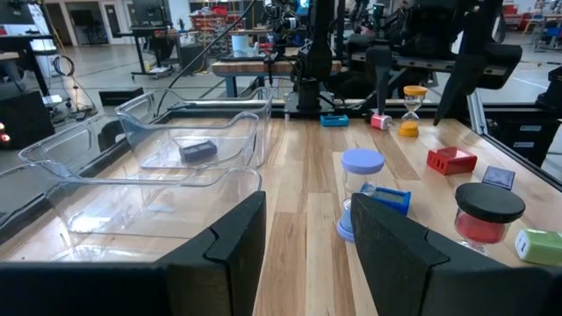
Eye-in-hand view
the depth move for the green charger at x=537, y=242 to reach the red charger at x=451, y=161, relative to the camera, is farther
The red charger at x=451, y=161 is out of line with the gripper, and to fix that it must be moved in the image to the left.
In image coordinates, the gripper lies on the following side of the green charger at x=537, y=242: left.
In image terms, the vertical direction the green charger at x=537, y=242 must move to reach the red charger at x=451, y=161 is up.
